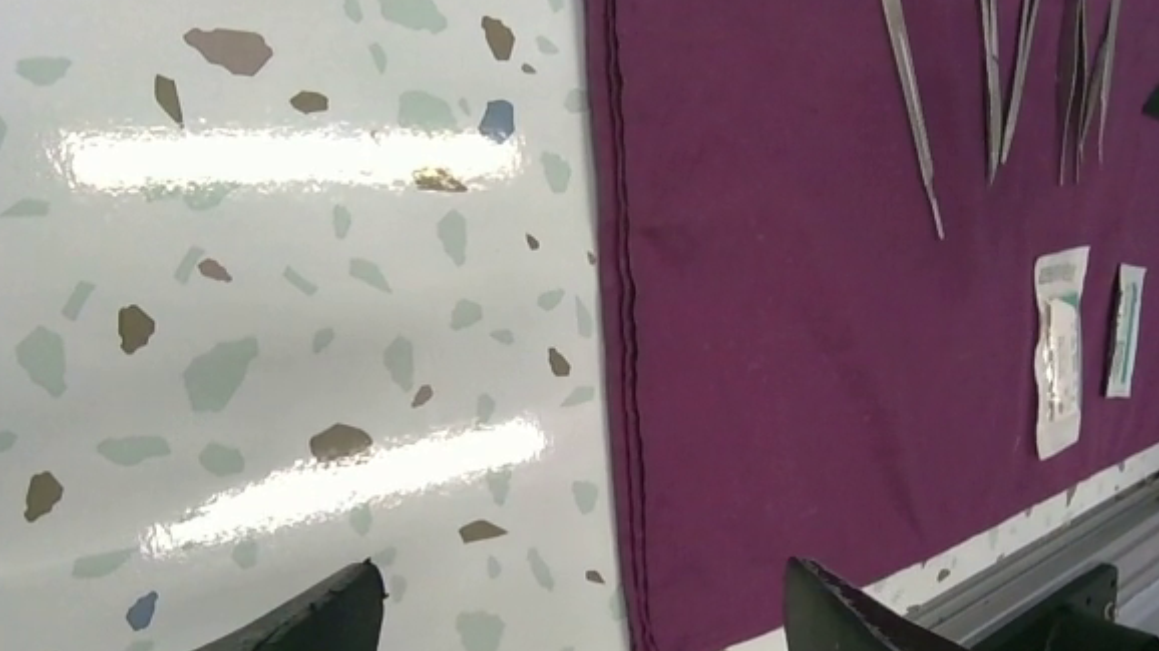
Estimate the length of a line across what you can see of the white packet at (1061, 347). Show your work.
Physical size ≈ 12.8 cm
Edges: (1061, 253), (1061, 449)
Size in the image = 449 − 253 = 196 px
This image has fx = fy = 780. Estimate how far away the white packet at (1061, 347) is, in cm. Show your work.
Distance = focal length × physical size ÷ size in the image = 780 × 12.8 ÷ 196 = 50.9 cm
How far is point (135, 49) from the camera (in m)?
0.196
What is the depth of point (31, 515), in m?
0.197
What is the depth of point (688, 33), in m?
0.291
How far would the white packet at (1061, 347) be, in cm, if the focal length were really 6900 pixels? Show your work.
Distance = focal length × physical size ÷ size in the image = 6900 × 12.8 ÷ 196 = 450.6 cm
